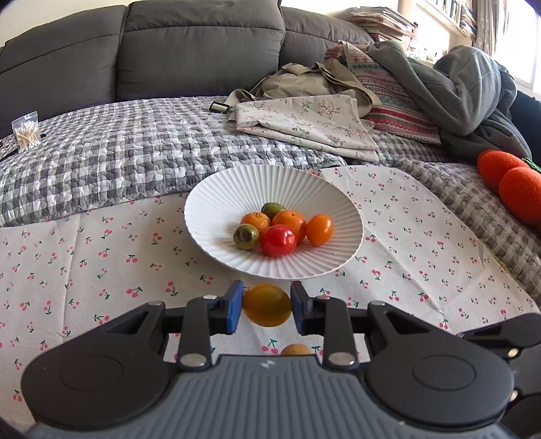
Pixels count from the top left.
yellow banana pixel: Yellow banana not found
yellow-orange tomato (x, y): column 267, row 312
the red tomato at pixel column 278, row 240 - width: 3.9 centimetres
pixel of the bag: column 305, row 118
